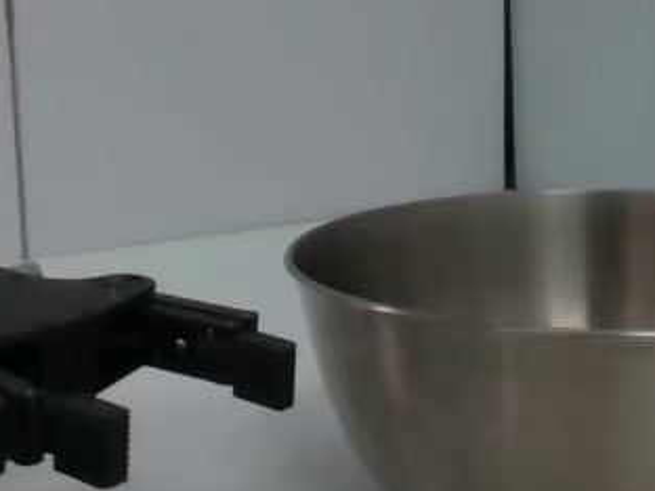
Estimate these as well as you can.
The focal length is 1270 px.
Does the spot at pixel (420, 353) lie beyond 20cm of the camera? Return a boolean.
true
Length of the straight line joining the spot at pixel (179, 359) and the spot at pixel (557, 280)?
Approximately 20.7cm.
Please tell me the depth of the spot at pixel (278, 273) as seen from the camera.
I'd say 82.1cm.
Find the real distance, not the image one, between the spot at pixel (439, 84) and the spot at pixel (250, 112).
Estimated: 16.6cm.
How far does the spot at pixel (486, 59) lie from the point of view of this shot?
It's 103.0cm away.
In terms of distance to the camera, which is greater: the spot at pixel (179, 359) or the spot at pixel (250, 112)?
The more distant is the spot at pixel (250, 112).
The spot at pixel (439, 84) vs the spot at pixel (557, 280): is the first one nearer the camera? Return a boolean.
false
